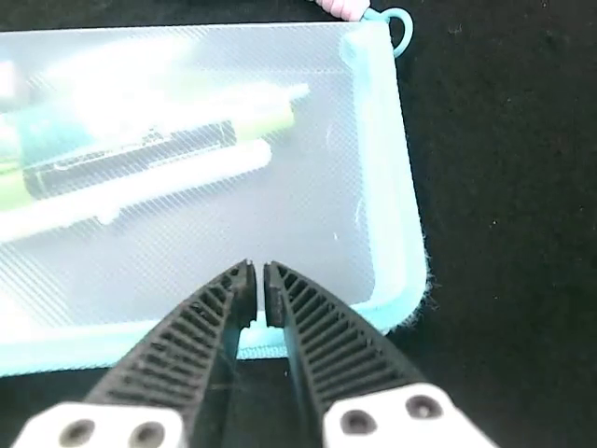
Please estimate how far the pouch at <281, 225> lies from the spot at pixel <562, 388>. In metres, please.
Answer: 0.13 metres or so.
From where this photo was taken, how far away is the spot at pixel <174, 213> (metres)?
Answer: About 0.17 metres.
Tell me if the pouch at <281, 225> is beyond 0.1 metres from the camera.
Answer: Yep
